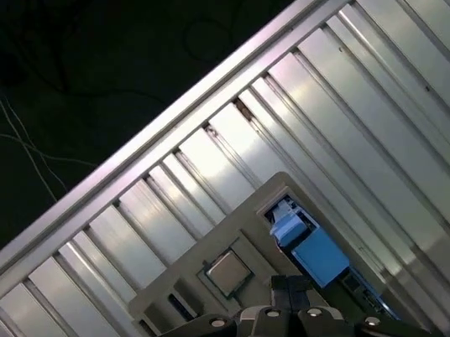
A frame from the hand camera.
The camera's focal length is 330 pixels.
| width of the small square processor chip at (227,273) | 0.034 m |
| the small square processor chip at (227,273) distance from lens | 0.319 m |
